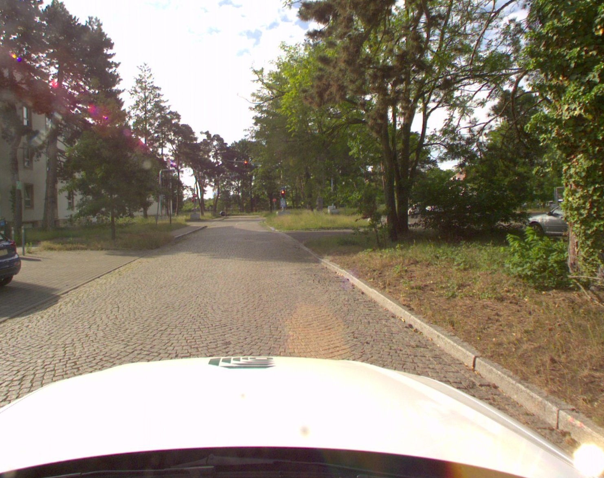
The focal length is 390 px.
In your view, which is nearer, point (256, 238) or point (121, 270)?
point (121, 270)

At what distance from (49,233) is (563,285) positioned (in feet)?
78.0

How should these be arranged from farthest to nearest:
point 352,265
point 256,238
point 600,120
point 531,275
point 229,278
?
1. point 256,238
2. point 352,265
3. point 229,278
4. point 531,275
5. point 600,120

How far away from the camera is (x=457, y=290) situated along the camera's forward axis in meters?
6.42

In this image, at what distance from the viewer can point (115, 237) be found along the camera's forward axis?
18861 millimetres

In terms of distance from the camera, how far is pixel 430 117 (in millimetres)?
16057

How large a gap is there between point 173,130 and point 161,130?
77.6 inches

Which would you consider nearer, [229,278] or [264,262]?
[229,278]

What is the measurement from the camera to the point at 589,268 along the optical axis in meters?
5.57

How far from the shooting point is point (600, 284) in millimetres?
5486

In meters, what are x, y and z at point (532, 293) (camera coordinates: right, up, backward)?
(2.93, -0.67, -5.83)

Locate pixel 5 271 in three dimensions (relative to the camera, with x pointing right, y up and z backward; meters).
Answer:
(-6.24, -0.71, -7.47)

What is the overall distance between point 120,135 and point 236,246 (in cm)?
833

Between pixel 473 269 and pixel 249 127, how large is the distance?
12261 millimetres

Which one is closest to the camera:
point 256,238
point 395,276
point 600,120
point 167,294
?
point 600,120

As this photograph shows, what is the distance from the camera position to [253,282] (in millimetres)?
8248

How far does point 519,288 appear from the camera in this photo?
19.5 ft

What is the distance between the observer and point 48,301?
7109 millimetres

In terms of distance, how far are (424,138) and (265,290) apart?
11096mm

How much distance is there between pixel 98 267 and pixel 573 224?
11.1 m

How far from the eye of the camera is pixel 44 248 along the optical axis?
51.9 ft

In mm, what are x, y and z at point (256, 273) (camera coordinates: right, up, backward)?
(-1137, -799, -9265)

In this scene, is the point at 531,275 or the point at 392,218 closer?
the point at 531,275
